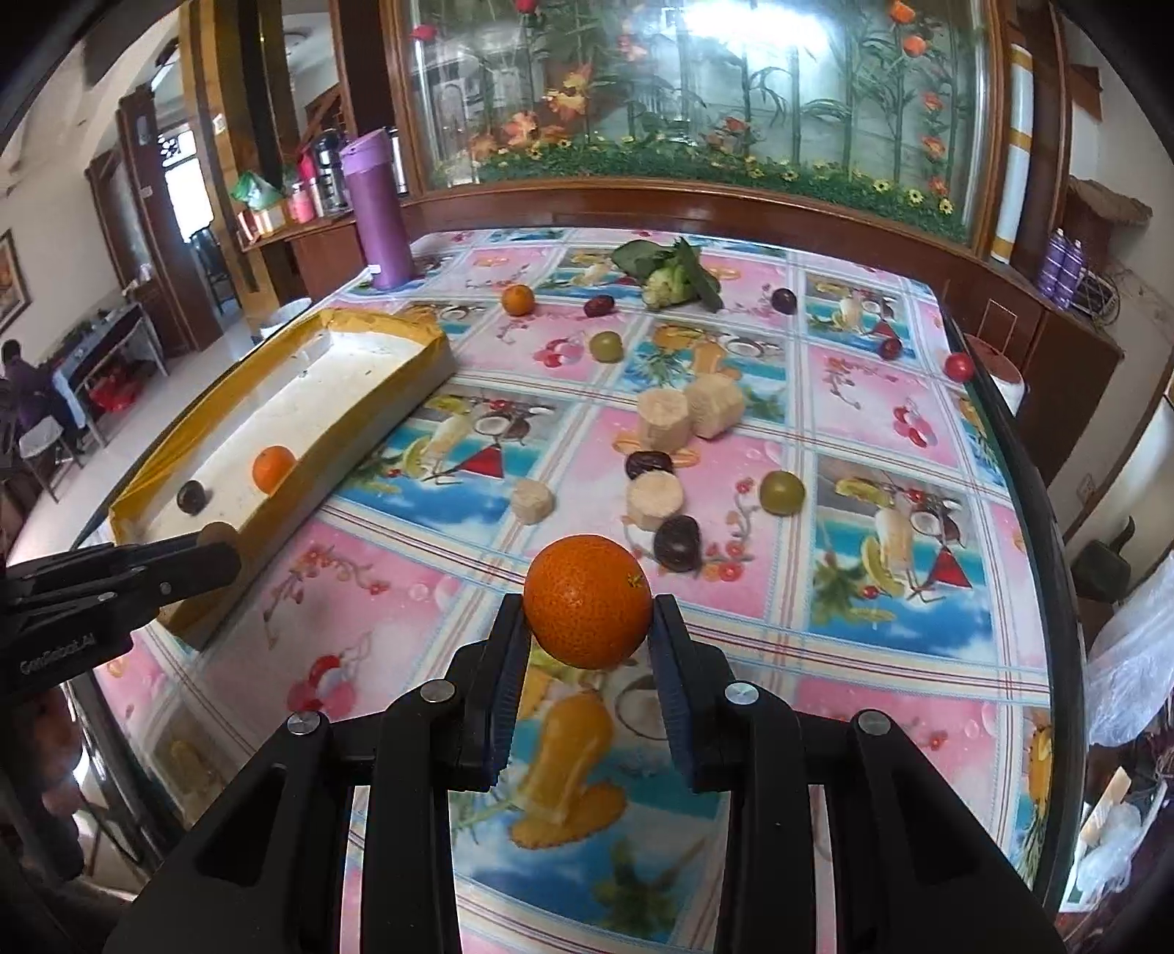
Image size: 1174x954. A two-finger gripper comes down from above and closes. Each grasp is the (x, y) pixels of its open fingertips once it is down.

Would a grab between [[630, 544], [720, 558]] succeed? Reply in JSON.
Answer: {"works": true}

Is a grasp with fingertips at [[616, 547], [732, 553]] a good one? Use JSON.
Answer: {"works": true}

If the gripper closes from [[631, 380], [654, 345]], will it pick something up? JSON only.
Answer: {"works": false, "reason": "misses"}

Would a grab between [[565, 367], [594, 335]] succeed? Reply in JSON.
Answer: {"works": false, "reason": "slips"}

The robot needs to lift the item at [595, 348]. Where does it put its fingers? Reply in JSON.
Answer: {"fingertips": [[583, 356], [629, 354]]}

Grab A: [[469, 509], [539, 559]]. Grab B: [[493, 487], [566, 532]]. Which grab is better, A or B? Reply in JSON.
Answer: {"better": "B", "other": "misses"}

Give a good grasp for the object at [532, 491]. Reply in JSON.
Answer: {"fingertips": [[493, 514], [572, 497]]}

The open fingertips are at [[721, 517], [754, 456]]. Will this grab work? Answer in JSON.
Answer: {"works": false, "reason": "misses"}

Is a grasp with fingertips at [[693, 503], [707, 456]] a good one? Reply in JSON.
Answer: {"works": false, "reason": "misses"}

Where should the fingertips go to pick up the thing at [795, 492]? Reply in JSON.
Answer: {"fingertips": [[751, 467], [807, 538]]}

